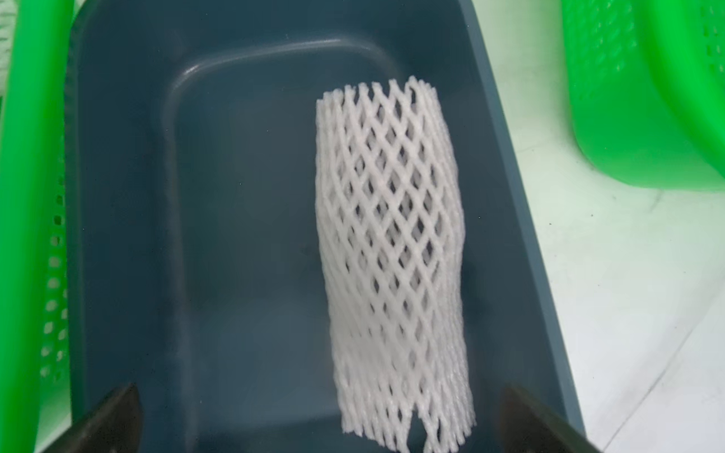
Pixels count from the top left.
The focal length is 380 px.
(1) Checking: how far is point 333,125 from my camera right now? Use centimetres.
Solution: 14.7 centimetres
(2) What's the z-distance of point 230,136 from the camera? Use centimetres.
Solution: 19.2 centimetres
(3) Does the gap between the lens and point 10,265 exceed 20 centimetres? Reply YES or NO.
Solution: NO
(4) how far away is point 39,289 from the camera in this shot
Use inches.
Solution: 3.7 inches
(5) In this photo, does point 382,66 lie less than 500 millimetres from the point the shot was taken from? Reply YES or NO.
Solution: YES
